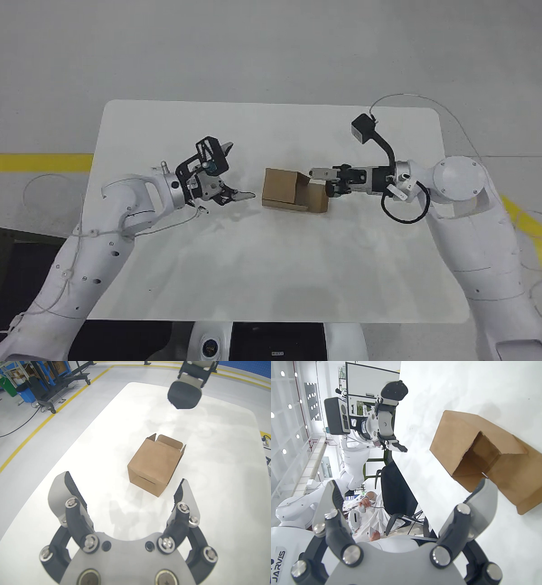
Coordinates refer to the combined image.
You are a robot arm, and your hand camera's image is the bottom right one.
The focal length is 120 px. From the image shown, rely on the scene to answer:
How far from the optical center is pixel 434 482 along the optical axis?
38.7cm

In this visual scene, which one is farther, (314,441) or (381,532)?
(314,441)

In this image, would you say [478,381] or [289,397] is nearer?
[478,381]

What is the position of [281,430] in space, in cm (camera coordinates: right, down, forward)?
(-504.7, -172.3, 424.4)

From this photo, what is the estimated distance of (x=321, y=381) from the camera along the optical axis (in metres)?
4.884

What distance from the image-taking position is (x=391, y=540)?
511 mm

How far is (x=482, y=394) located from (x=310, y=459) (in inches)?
272.26

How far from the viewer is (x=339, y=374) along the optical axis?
15.486 feet

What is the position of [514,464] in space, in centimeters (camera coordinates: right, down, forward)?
(16.6, -1.3, 17.7)

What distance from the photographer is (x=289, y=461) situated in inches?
186.84

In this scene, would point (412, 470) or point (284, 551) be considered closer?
point (284, 551)

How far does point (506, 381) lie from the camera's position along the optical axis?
0.172 m

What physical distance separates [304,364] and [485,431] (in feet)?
26.539

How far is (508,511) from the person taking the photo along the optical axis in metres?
0.194

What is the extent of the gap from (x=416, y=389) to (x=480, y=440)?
32.1 centimetres

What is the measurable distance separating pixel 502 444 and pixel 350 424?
0.313m

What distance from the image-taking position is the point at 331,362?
4.606 meters

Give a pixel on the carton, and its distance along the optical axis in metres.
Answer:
[494, 456], 0.204 metres
